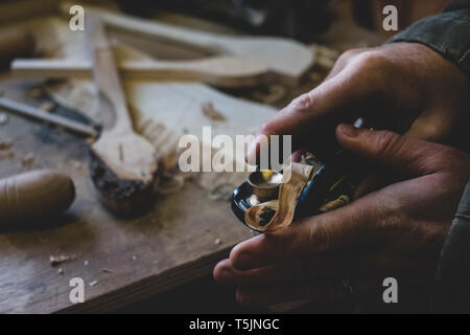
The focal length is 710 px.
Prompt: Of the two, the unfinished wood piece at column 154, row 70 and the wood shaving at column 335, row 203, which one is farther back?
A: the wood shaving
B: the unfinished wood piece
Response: B

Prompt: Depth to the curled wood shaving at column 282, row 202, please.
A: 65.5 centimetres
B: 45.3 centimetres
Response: B

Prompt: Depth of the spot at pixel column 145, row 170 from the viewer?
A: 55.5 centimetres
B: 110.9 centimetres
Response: A

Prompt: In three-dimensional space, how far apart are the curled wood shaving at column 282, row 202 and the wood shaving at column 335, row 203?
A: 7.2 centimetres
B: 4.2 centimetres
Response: B

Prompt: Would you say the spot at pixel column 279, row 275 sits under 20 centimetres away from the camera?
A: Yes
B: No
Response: B

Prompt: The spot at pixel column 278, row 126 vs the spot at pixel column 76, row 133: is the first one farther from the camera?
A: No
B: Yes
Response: A

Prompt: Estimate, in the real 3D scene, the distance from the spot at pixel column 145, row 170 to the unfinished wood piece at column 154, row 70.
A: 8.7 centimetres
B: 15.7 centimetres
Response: B

